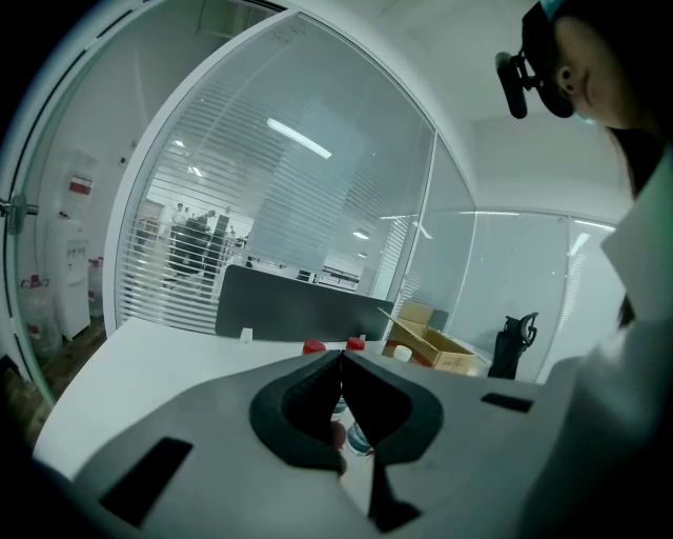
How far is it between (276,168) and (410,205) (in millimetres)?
777

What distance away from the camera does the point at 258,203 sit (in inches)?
19.06

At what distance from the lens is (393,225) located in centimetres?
84.1

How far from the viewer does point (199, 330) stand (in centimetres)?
40.0

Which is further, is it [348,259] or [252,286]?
[348,259]

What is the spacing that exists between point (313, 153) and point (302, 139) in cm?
7.0

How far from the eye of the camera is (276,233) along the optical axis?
0.540 metres

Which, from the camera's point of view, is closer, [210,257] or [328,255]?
[210,257]

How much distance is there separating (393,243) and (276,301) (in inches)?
27.03

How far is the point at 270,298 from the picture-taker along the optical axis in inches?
19.52

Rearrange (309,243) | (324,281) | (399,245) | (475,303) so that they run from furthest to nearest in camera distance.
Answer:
(475,303) > (399,245) > (324,281) > (309,243)

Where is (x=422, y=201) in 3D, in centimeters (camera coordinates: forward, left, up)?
(91.5, -54.2, 44.4)

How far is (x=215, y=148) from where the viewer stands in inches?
13.98

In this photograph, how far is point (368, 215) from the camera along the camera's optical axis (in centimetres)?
73.6

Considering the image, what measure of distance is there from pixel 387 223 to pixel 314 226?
16.38 inches

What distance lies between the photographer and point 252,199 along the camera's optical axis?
0.471 metres

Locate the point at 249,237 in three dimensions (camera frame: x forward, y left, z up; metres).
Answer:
(0.494, 0.304, 0.111)

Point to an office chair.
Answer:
[514,344]
